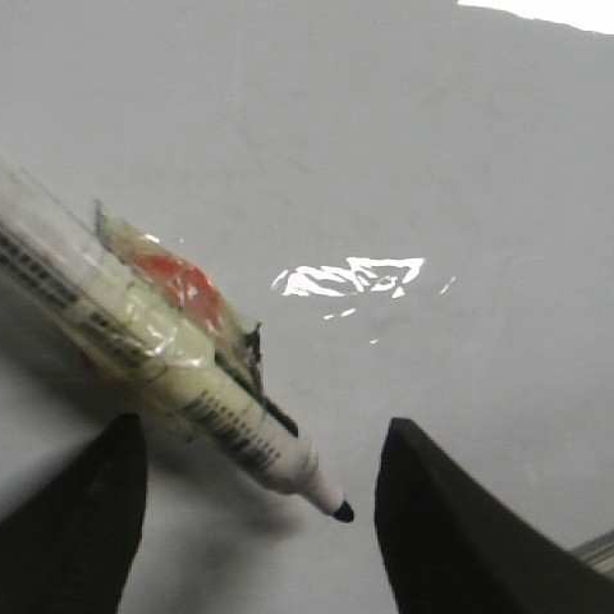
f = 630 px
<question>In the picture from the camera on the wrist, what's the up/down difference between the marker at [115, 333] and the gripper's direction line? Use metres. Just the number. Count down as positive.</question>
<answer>-0.028</answer>
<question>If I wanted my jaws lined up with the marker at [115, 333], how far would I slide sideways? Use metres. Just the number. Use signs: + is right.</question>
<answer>-0.024</answer>
